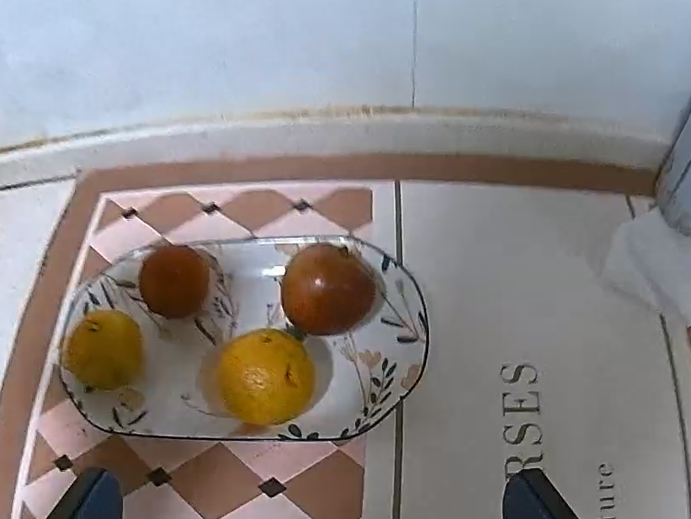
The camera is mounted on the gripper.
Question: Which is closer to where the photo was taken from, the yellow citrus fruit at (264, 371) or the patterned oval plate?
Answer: The closer one is the yellow citrus fruit.

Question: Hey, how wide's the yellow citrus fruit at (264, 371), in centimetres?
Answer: Maybe 6.0 cm.

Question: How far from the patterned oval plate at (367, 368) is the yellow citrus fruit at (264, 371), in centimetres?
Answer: Looks like 8.7 cm.

